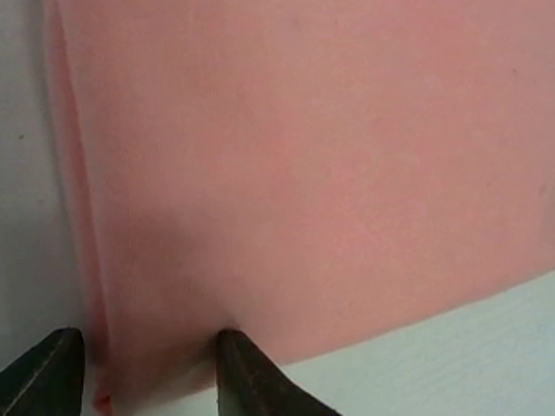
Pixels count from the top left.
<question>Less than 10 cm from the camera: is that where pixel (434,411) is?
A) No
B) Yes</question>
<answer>A</answer>
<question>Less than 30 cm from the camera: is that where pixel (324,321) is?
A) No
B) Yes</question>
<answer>B</answer>
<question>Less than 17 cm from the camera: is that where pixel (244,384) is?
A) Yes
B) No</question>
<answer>A</answer>
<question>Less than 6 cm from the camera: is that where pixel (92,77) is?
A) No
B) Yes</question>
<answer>A</answer>
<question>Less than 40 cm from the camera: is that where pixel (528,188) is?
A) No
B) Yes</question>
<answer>B</answer>
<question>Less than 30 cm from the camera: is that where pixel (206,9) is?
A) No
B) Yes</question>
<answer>B</answer>
